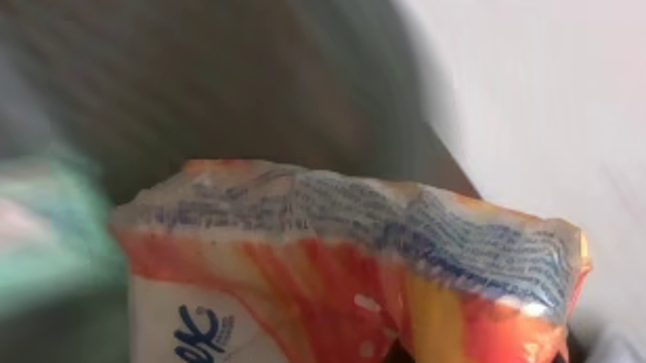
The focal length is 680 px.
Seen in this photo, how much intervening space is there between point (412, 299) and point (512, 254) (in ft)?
0.043

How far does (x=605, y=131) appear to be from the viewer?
567 mm

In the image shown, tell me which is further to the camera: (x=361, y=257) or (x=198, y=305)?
(x=198, y=305)

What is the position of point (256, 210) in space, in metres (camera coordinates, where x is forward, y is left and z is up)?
(0.110, 0.010, -0.004)

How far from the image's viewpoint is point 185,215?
118mm

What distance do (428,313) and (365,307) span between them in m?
0.022

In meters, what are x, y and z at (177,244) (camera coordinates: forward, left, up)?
(0.117, 0.023, -0.010)

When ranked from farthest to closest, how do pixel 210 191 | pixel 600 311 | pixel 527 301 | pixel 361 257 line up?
pixel 600 311 → pixel 210 191 → pixel 361 257 → pixel 527 301

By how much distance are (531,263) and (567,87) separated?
53.3 cm

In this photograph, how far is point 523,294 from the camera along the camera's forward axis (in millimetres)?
74

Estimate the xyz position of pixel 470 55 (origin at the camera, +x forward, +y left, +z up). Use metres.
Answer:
(0.609, -0.135, 0.115)

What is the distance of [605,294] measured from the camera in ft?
2.180

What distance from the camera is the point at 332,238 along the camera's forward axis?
0.098 meters

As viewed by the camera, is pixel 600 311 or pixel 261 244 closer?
pixel 261 244

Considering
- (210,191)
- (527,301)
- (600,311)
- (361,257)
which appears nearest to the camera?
(527,301)

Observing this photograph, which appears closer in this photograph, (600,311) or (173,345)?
(173,345)

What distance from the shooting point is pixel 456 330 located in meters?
0.075

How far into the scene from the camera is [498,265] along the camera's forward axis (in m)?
0.077

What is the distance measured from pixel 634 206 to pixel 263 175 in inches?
21.98

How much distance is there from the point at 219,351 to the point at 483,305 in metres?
0.058

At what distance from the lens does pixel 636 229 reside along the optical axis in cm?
60.1

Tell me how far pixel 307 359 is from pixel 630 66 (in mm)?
499

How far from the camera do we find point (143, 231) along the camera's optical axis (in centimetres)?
12.2
